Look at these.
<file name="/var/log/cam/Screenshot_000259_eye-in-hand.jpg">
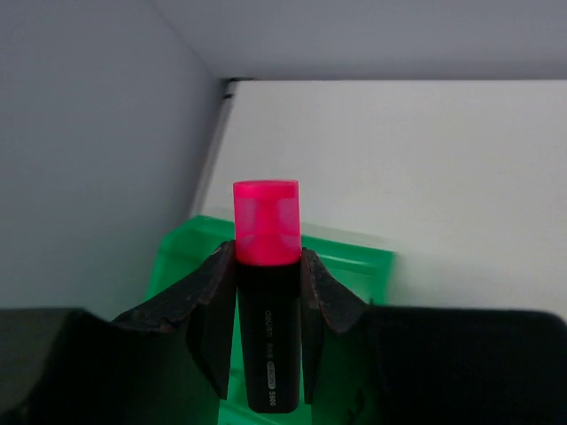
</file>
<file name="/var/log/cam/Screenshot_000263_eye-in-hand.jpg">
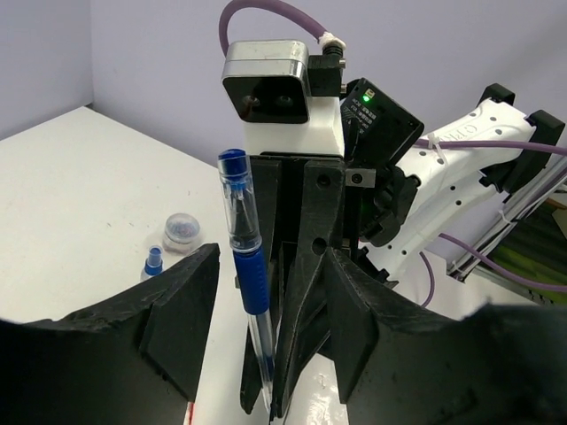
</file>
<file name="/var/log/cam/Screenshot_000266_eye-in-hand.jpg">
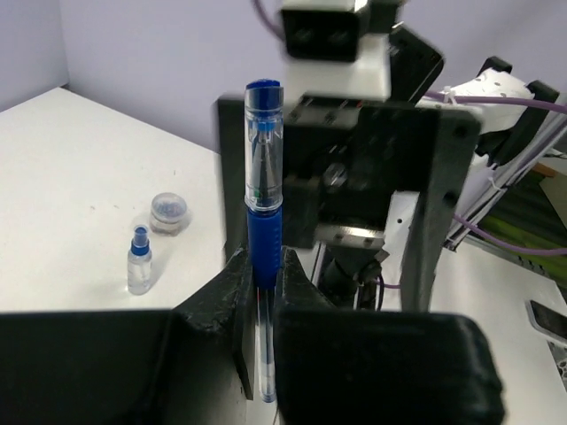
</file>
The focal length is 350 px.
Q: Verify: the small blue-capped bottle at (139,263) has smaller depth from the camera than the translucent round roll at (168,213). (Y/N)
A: Y.
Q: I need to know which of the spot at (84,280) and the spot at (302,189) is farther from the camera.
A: The spot at (84,280).
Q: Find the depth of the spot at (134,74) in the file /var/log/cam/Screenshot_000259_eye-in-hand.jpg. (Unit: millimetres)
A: 394 millimeters.
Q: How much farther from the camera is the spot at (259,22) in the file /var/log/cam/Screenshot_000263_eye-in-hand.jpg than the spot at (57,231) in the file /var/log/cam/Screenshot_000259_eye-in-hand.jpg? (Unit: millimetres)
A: 334 millimeters.
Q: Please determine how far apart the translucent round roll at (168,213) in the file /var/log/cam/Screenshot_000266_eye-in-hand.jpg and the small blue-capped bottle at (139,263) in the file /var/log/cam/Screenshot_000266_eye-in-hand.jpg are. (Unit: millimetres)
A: 136 millimeters.
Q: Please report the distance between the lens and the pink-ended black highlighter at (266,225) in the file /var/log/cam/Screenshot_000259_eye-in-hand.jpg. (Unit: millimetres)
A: 131 millimeters.
